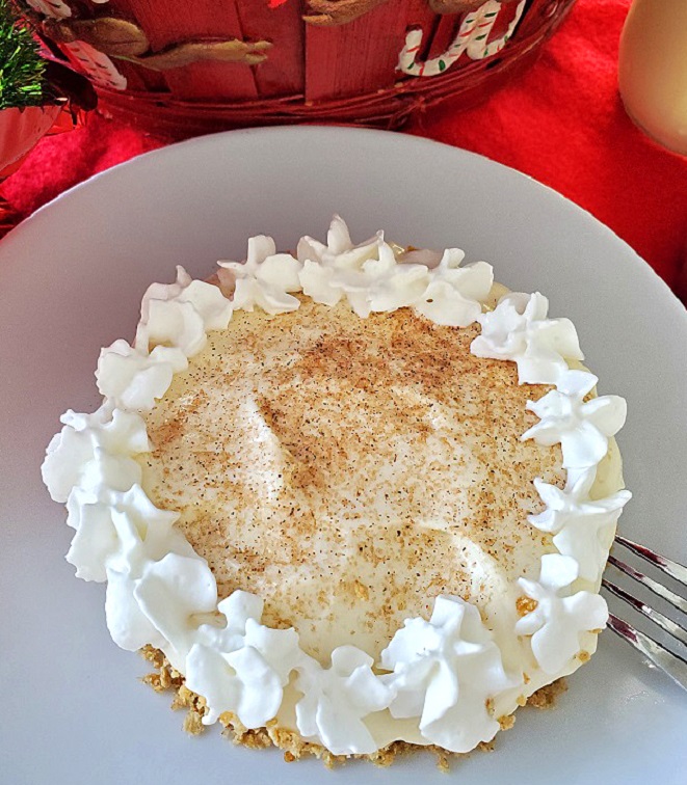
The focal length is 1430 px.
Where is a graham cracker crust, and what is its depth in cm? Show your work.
Location: (293, 739)
Endpoints: (143, 680), (549, 708)
Apparent size = sqrt((549 - 143)^2 + (708 - 680)^2) = 407 px
True size: about 9.2 cm
Depth = focal length * true size / apparent size = 1430 * 9.2 / 407 = 32.3 cm
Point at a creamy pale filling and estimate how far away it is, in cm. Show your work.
Location: (353, 469)
Endpoints: (148, 420), (550, 538)
Apparent size = sqrt((550 - 148)^2 + (538 - 420)^2) = 419 px
True size: about 9.7 cm
Depth = focal length * true size / apparent size = 1430 * 9.7 / 419 = 33.1 cm
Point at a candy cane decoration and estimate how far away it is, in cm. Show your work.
Location: (96, 64)
Endpoints: (62, 44), (126, 88)
Apparent size = sqrt((126 - 62)^2 + (88 - 44)^2) = 78 px
True size: about 2.0 cm
Depth = focal length * true size / apparent size = 1430 * 2.0 / 78 = 36.7 cm
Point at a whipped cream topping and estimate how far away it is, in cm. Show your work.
Location: (230, 628)
Endpoints: (55, 437), (596, 574)
Apparent size = sqrt((596 - 55)^2 + (574 - 437)^2) = 558 px
True size: about 12.5 cm
Depth = focal length * true size / apparent size = 1430 * 12.5 / 558 = 32.0 cm
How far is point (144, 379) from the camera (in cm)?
34.0
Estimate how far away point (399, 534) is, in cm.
32.7
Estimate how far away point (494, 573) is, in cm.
32.1
